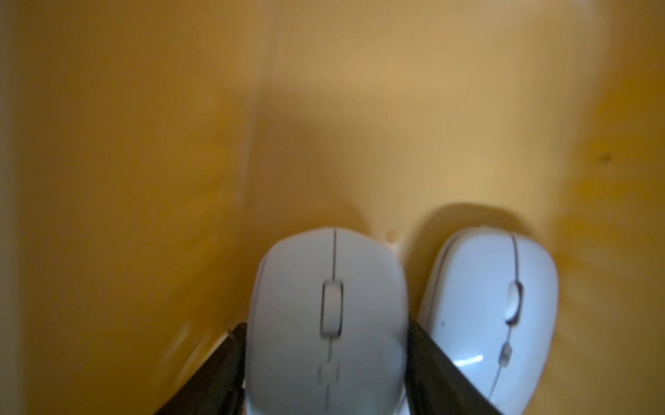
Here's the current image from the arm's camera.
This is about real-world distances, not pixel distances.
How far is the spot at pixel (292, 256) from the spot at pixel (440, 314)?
0.068 meters.
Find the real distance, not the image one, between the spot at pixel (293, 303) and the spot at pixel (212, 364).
0.029 meters.
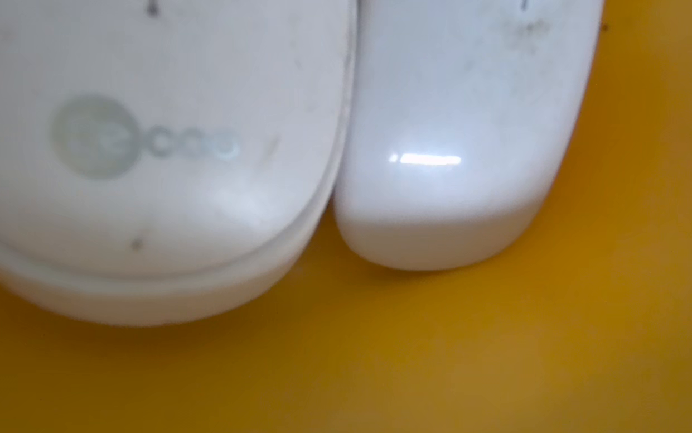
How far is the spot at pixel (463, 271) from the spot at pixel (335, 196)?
0.034 meters.
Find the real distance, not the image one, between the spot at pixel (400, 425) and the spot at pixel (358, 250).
0.032 meters.
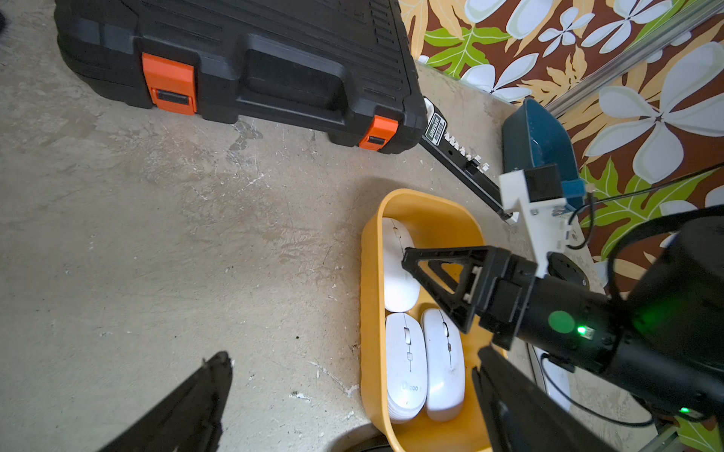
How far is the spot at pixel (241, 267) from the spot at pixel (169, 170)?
0.114 meters.
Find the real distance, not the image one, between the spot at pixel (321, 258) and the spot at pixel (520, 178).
0.212 meters.
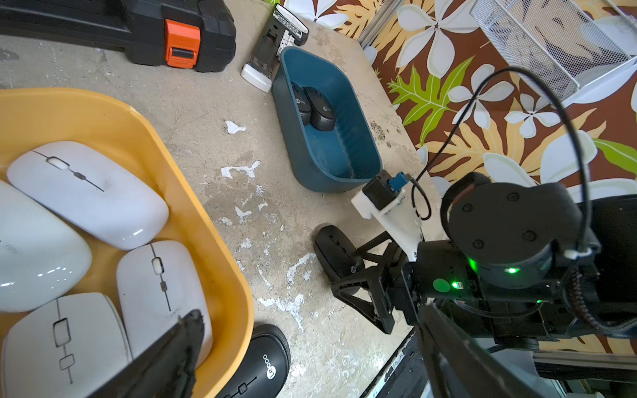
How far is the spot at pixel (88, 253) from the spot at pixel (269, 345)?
0.171 meters.
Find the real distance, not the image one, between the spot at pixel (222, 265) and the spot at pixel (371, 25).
0.866 meters.
